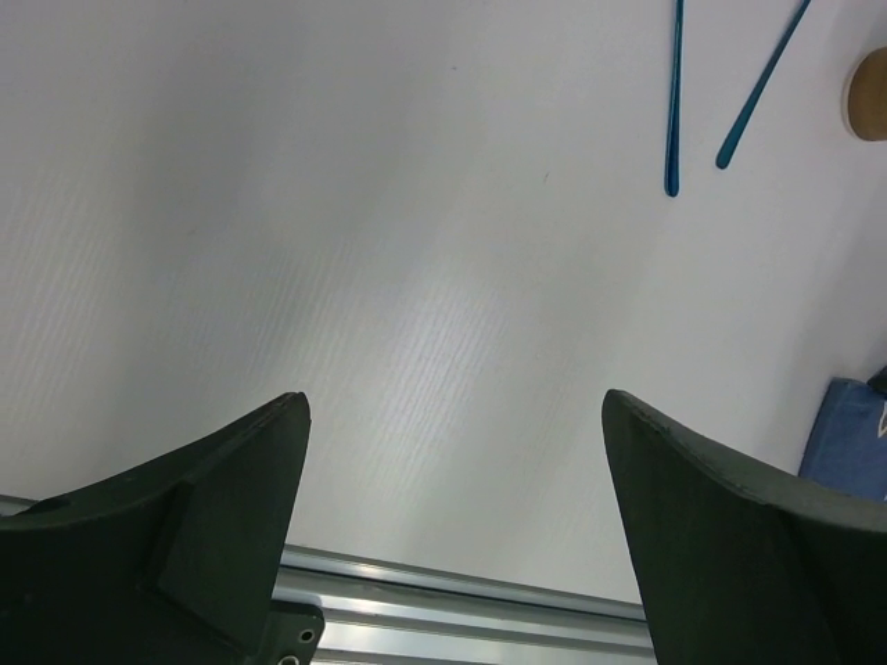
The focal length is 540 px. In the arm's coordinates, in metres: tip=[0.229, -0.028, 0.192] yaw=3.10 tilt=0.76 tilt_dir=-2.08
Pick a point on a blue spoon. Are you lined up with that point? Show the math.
Blue spoon: pixel (731, 142)
Spot straight below the gripper: (336, 309)
Error right in the picture: about 0.285 m
Error up in the picture: about 0.103 m
Picture right, in the arm's axes = (cos(yaw), sin(yaw)) = (cos(3.10), sin(3.10)) = (-0.999, 0.042)
Picture up, in the arm's axes = (-sin(yaw), cos(yaw)) = (-0.042, -0.999)
Move = error right * picture right + error up * picture up = 0.285 * (-0.999, 0.042) + 0.103 * (-0.042, -0.999) = (-0.289, -0.091) m
New position = tip + move = (0.229, -0.028) + (-0.289, -0.091) = (-0.060, -0.119) m
Distance to move = sqrt((-0.289)^2 + (-0.091)^2) = 0.303 m
Lined up (within 0.02 m)? 0.303 >= 0.02, so no
